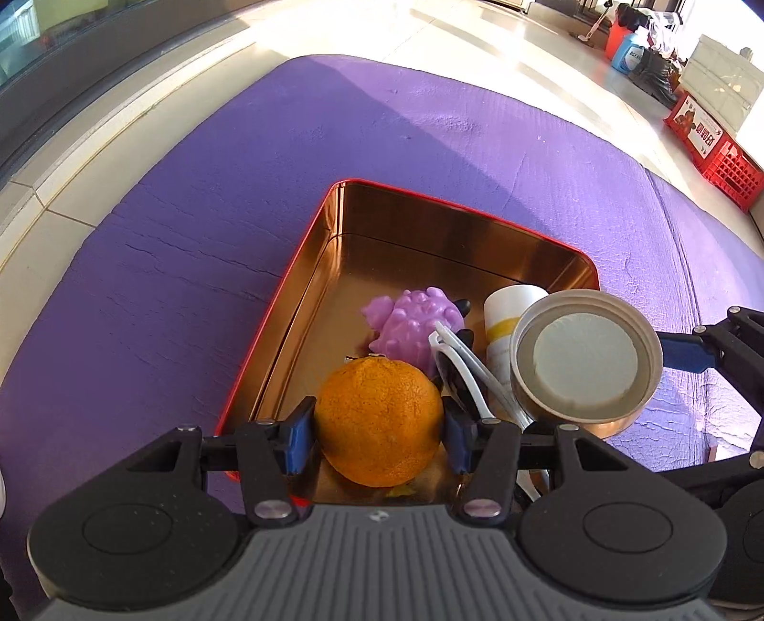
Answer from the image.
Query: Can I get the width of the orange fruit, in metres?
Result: That'd be about 0.046 m.
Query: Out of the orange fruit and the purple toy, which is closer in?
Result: The orange fruit, by the look of it.
